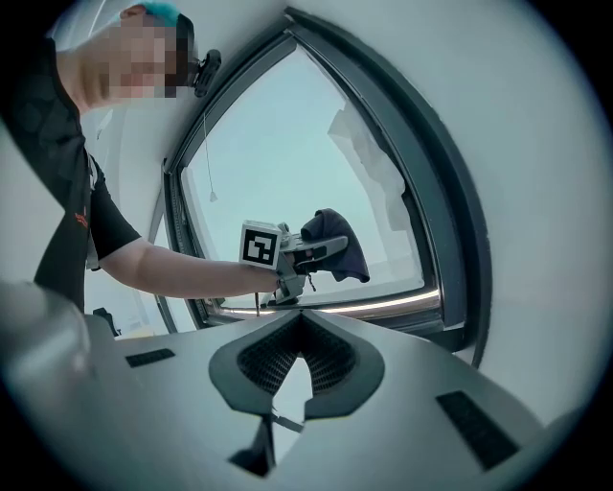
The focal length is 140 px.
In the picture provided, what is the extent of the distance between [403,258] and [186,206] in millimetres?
887

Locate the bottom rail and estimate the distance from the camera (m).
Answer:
(383, 310), 0.282 m

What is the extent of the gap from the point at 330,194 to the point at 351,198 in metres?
0.05

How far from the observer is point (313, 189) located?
34.8 cm

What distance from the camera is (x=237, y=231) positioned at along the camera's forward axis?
50.5cm

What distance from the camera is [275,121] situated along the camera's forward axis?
355 mm

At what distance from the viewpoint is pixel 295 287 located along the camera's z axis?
0.28 metres

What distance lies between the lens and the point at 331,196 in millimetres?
330

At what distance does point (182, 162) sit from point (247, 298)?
75.1 cm

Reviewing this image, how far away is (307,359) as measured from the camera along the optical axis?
9.1 centimetres

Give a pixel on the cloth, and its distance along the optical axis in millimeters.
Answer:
[351, 260], 273 millimeters

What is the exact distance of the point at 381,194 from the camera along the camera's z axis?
262 millimetres

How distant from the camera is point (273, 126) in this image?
14.22 inches

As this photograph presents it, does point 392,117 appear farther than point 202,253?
No

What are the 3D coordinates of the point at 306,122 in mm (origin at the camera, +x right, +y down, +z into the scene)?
(2, -313, 315)

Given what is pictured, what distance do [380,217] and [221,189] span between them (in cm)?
56.5

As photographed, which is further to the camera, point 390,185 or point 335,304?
point 335,304

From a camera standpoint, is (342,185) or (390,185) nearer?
(390,185)

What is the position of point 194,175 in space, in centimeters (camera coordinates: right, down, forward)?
(-56.4, -34.0, 58.9)
